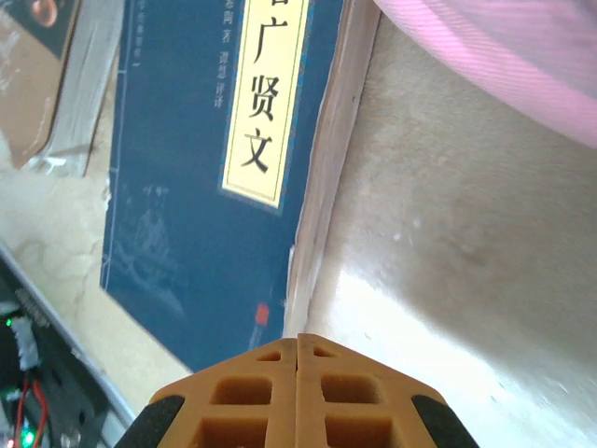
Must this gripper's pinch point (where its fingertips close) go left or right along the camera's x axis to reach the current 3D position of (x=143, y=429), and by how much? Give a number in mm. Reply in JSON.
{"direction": "left", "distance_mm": 24}

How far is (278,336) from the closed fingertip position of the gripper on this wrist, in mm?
41

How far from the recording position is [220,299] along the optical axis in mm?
151

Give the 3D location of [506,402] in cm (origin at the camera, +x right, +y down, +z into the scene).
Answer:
(6.4, 5.5, 11.1)

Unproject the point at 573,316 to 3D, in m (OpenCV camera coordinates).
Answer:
(0.076, 0.026, 0.100)

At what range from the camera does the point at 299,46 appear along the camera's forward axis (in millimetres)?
122

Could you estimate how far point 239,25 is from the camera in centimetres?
13.7

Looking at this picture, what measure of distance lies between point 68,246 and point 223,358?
0.160 m

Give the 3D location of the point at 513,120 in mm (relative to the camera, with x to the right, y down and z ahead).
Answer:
(62, -29, 104)

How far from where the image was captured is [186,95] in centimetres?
15.6

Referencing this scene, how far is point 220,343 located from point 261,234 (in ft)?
0.168

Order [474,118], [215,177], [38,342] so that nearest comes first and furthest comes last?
[474,118], [215,177], [38,342]

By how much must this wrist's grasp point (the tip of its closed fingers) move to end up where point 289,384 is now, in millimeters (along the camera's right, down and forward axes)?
(-2, -4, -26)

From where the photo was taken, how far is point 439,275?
0.118m

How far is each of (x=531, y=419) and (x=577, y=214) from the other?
62mm

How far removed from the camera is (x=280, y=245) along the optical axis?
133 mm

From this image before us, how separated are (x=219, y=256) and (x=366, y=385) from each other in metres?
0.092

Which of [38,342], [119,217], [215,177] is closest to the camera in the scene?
[215,177]

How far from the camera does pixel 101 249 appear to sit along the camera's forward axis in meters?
0.223

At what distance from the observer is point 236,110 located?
140 millimetres

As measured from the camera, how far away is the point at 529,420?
0.355 ft

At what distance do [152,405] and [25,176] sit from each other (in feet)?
0.923

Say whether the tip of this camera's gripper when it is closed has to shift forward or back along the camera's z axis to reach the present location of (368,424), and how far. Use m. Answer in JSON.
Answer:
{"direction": "back", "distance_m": 0.034}

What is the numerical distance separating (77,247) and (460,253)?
230mm

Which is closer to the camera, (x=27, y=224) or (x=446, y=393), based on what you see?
(x=446, y=393)

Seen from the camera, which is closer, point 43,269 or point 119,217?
point 119,217
